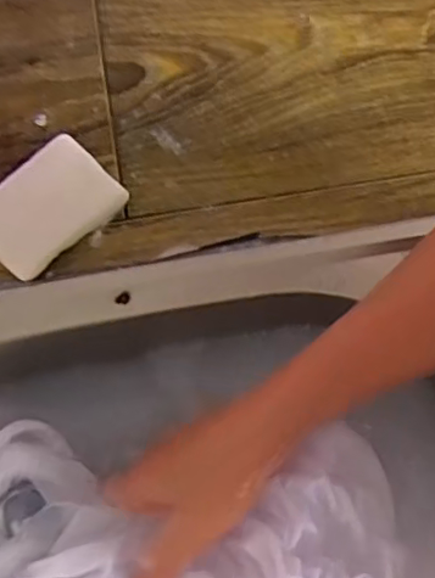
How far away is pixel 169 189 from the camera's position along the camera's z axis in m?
0.433

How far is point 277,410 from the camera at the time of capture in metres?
0.351

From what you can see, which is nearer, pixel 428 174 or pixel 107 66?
pixel 428 174

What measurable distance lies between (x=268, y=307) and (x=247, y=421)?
0.083 m

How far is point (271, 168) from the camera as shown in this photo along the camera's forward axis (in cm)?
43.2

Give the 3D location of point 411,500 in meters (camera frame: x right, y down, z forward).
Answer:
(0.114, 0.125, 0.383)

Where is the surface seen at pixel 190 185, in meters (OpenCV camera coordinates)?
(-0.014, -0.059, 0.432)

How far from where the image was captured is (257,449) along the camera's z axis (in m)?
0.354

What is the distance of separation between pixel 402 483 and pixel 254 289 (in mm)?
144

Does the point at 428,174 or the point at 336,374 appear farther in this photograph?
the point at 428,174

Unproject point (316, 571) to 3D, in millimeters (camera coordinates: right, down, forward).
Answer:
(54, 157, 363)

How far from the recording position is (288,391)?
1.146 ft

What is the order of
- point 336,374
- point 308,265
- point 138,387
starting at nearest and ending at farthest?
1. point 336,374
2. point 308,265
3. point 138,387

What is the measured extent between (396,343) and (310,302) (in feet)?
0.257

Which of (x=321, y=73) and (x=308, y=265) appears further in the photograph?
(x=321, y=73)

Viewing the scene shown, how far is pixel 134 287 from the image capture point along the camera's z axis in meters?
0.408

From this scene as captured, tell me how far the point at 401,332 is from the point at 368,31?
0.225 m

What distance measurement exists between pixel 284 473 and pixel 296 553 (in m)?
0.045

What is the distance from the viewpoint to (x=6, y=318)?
0.410 metres

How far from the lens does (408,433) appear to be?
394 millimetres

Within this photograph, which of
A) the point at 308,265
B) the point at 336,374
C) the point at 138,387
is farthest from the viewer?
the point at 138,387

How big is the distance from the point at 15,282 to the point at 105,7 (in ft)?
0.638

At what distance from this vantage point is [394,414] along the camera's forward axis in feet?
1.302
